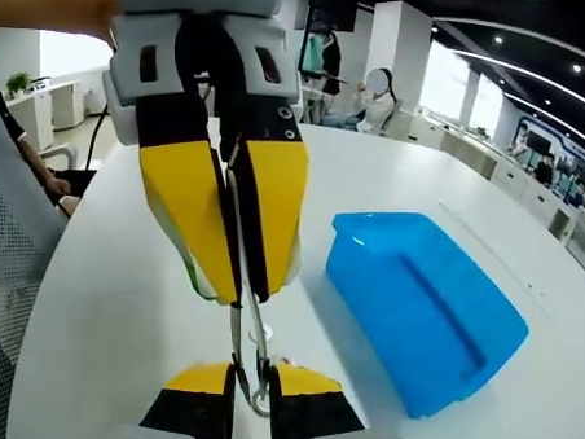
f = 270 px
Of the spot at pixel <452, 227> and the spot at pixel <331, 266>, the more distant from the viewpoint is the spot at pixel <452, 227>.
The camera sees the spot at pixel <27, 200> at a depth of 17.1 cm.
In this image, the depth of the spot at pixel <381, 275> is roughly 17.4 cm.
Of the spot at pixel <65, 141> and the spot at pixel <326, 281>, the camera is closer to the spot at pixel <326, 281>.
